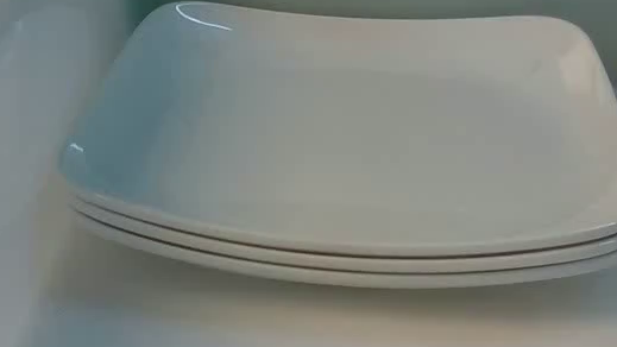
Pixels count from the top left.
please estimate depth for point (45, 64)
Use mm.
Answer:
453 mm
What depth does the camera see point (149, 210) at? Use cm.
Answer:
39.5 cm
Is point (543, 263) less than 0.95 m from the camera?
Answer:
Yes
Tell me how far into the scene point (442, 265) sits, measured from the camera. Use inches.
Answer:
15.4 in
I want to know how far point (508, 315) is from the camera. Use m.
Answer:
0.419 m
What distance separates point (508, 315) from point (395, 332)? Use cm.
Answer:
4.6 cm
